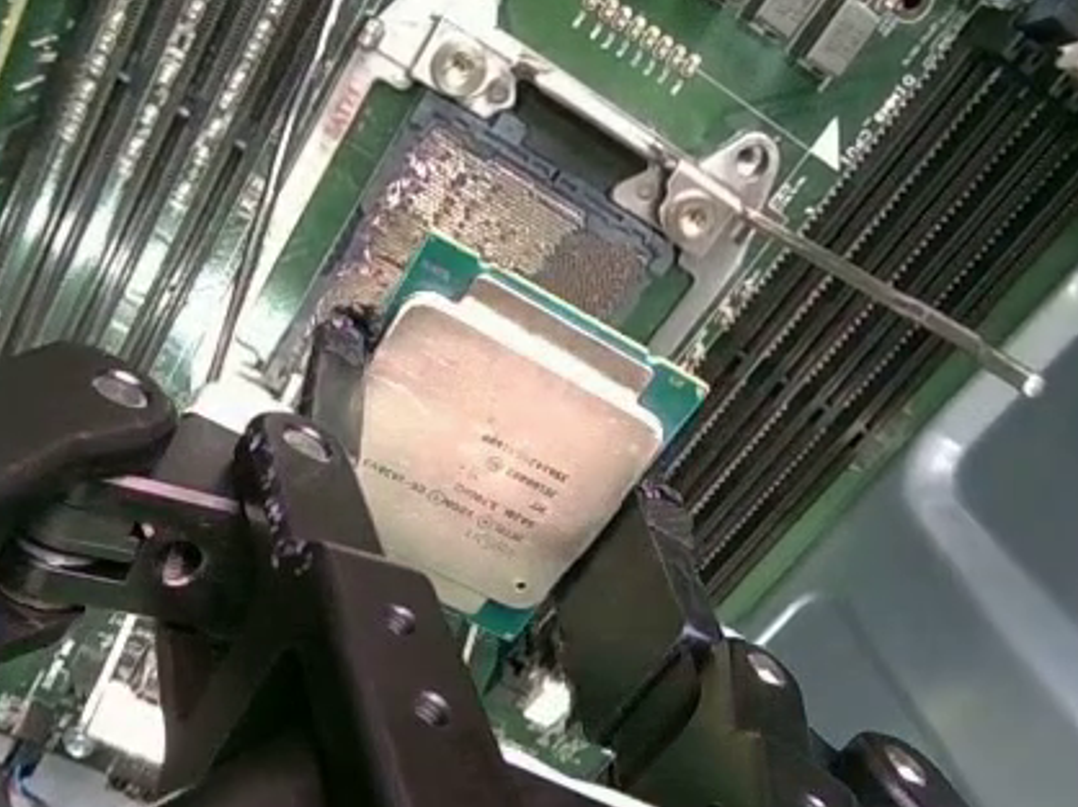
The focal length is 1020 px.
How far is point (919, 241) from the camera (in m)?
0.177
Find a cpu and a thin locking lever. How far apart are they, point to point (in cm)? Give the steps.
Cpu: at (506, 449), depth: about 14.4 cm
Thin locking lever: at (883, 295), depth: about 13.4 cm
Offset across the image: about 5.3 cm
Depth offset = 14.4 - 13.4 = 1.0 cm
Distance = sqrt(offset across the image^2 + depth offset^2) = sqrt(5.3^2 + 1.0^2) = 5.4 cm
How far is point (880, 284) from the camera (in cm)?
13.5
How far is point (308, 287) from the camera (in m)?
0.180
